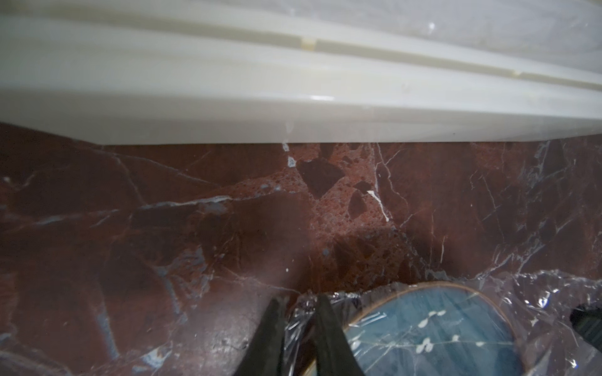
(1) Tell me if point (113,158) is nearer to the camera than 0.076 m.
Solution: no
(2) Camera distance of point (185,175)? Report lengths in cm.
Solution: 11 cm from the camera.
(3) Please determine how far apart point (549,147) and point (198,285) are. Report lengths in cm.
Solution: Roughly 34 cm.
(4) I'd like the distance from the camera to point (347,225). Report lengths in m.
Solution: Maybe 0.14 m.
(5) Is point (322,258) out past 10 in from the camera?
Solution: no
